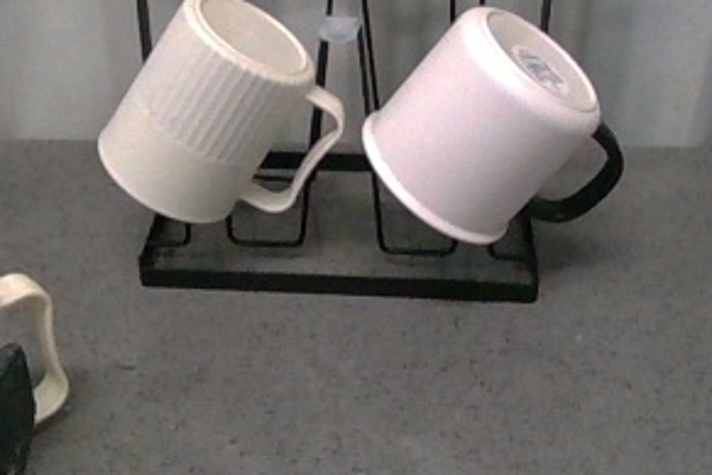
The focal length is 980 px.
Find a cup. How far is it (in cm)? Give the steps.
Position in the image: (226, 77)
Edge pixels: (167, 217), (285, 31)
Size in the image = √((285 − 167)² + (217 − 31)²) = 220 px
Physical size ≈ 11.4 cm
Distance from the camera = focal length × physical size ÷ size in the image = 980 × 11.4 ÷ 220 = 50.8 cm
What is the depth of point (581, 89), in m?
0.481
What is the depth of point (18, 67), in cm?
69.2
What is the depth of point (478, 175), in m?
0.469
